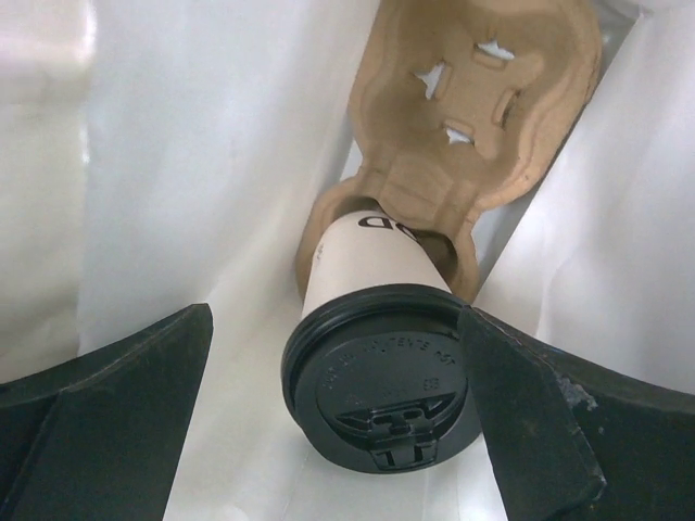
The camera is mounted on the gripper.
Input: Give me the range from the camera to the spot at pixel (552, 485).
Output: The spot at pixel (552, 485) sits about 8.7 centimetres away.
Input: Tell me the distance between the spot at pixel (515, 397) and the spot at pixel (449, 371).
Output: 4.5 centimetres
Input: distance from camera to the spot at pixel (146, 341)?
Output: Maybe 10.6 centimetres.
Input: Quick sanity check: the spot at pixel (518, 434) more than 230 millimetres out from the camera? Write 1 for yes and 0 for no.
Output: 0
